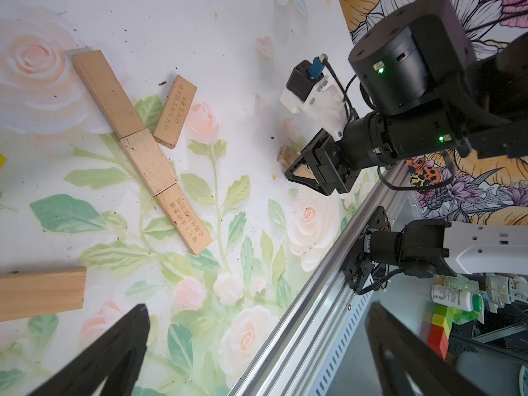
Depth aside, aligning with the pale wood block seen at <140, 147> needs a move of twelve centimetres left and two centimetres up.
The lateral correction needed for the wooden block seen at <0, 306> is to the left.
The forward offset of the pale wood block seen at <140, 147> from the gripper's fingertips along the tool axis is fifteen centimetres.
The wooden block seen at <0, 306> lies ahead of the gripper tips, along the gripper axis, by four centimetres.
